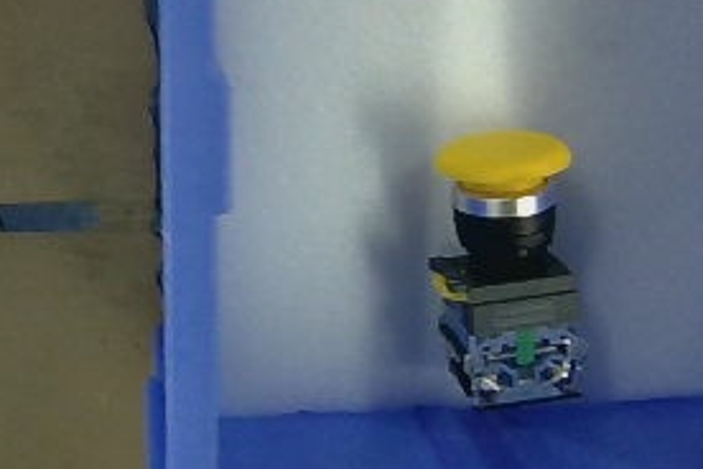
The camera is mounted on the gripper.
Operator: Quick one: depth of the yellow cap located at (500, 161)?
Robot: 341 millimetres
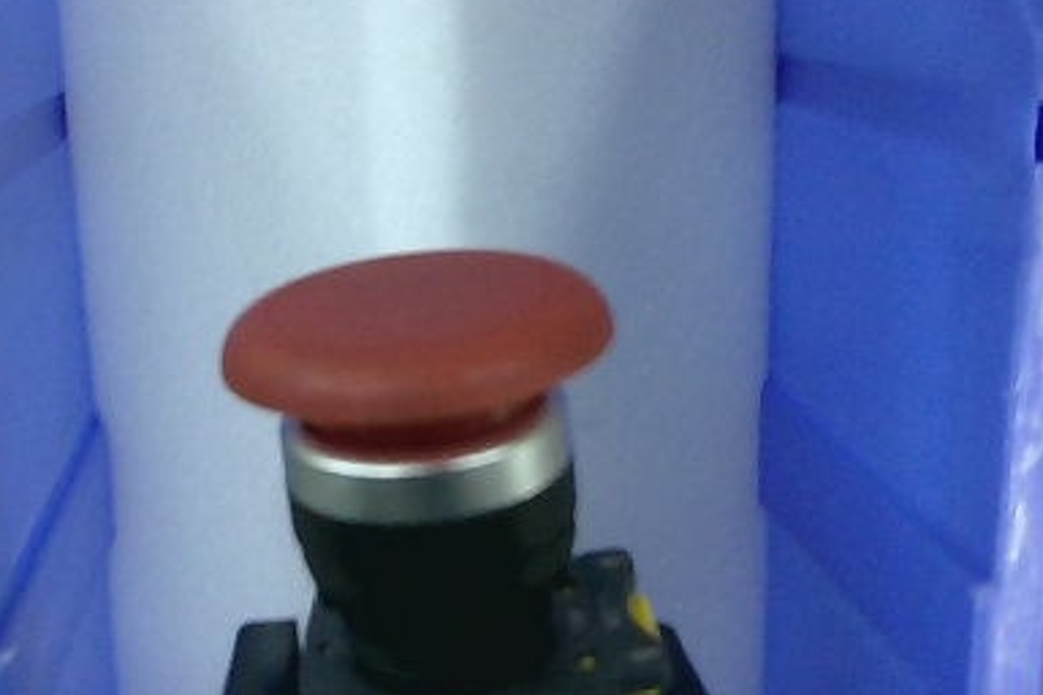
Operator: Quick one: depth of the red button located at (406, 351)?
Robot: 127 millimetres
